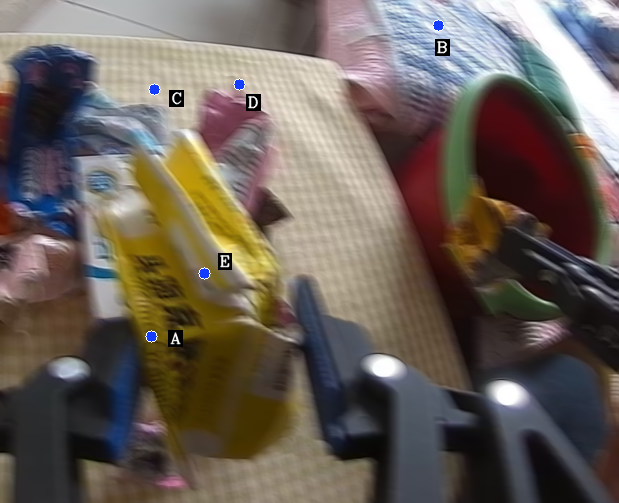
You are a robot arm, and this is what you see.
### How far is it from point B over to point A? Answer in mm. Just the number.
687

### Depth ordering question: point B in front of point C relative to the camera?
no

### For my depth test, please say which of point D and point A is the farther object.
point D

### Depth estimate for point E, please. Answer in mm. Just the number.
96

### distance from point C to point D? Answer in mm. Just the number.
87

